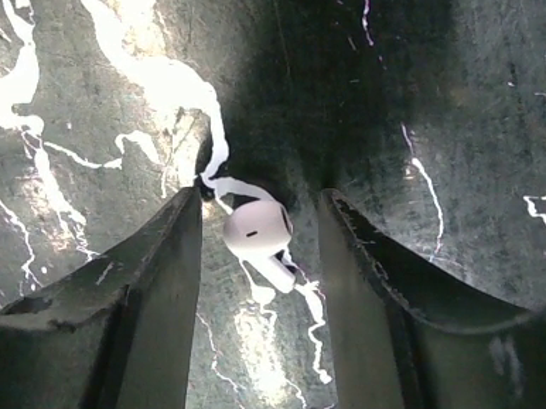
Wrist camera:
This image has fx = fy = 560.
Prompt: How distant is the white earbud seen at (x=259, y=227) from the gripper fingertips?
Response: 7 millimetres

